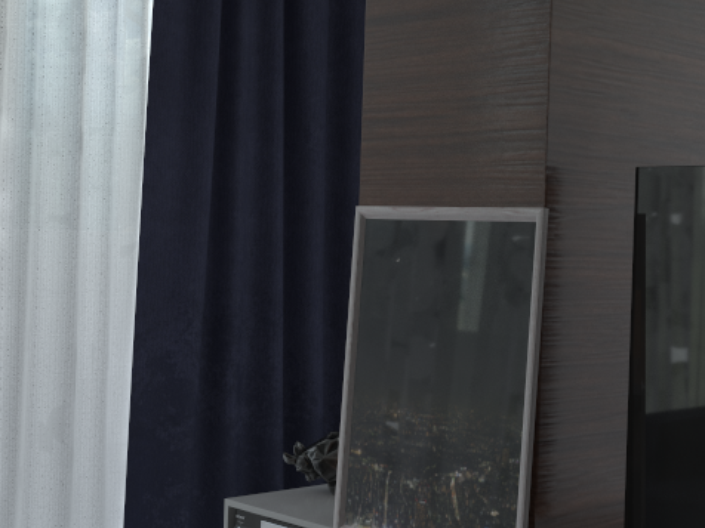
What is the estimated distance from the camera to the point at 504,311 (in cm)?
250

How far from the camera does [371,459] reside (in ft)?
8.96

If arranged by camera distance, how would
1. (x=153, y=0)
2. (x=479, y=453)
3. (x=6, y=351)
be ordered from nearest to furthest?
(x=479, y=453)
(x=6, y=351)
(x=153, y=0)

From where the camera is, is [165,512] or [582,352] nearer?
[582,352]

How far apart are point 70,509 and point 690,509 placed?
1932 millimetres

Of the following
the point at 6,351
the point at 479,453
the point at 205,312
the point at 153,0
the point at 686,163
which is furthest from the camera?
the point at 205,312

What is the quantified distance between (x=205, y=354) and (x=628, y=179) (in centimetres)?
181

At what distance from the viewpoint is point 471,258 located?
2.57 metres

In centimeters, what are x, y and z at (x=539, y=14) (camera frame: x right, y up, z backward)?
(35, 47, -246)

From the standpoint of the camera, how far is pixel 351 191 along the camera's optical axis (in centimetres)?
438

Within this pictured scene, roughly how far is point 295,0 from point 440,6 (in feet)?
5.36

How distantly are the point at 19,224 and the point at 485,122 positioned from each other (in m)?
1.55

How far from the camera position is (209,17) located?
155 inches

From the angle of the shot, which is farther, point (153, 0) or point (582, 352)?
point (153, 0)

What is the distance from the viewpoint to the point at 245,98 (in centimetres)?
405

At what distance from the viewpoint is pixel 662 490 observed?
2440 millimetres

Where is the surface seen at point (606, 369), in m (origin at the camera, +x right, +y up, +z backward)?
(0.50, -0.21, -2.61)

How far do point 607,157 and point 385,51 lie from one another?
52cm

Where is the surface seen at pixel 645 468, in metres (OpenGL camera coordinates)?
(0.55, -0.38, -2.47)

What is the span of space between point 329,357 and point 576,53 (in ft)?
6.94

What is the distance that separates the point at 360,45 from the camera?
436 centimetres

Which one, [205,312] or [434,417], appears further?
[205,312]

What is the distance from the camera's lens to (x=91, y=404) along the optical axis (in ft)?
12.4
